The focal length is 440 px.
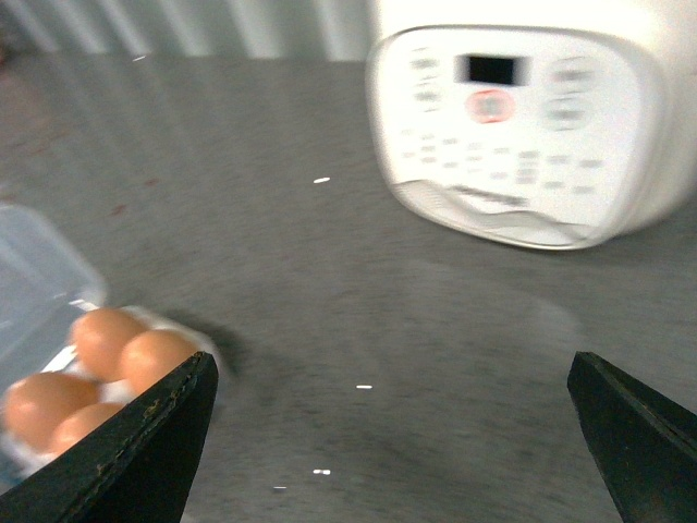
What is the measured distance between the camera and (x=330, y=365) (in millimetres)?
277

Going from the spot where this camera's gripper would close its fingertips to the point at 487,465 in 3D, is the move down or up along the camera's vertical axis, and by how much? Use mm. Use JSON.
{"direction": "down", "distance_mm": 77}

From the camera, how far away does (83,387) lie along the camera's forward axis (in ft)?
0.817

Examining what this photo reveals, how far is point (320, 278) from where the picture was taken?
33.1 centimetres

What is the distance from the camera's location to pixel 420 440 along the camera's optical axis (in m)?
0.232

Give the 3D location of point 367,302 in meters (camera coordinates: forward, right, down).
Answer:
(0.305, 0.013, 0.025)

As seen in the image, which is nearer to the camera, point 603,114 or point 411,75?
point 603,114

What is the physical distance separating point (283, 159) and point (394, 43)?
25.5cm

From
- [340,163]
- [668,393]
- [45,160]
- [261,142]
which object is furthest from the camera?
[45,160]

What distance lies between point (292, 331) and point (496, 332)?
0.441ft

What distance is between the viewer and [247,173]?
45.4cm

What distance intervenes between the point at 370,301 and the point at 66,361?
20.0 centimetres

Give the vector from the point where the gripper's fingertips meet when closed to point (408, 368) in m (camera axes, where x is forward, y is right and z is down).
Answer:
(0.162, 0.028, 0.039)

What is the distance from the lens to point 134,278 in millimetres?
379

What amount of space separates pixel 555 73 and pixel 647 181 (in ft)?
0.262

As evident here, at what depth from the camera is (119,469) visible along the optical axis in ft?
0.211

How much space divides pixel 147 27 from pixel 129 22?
44mm

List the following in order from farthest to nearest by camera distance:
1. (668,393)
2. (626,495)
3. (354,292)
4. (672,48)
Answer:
(354,292) → (668,393) → (672,48) → (626,495)

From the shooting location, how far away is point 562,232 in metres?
0.255

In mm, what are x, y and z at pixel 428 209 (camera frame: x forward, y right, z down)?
(302, 55, -40)

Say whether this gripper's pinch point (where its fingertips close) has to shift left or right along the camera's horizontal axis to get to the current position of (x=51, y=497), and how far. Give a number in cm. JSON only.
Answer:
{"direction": "left", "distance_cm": 4.8}

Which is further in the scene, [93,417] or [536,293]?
[536,293]

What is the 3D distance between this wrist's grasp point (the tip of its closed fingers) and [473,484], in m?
0.149

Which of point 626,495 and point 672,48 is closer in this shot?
point 626,495

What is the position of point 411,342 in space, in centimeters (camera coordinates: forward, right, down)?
(27.4, 3.9, 4.8)

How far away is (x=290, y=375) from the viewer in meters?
0.278

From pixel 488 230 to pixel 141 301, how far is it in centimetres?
27.9
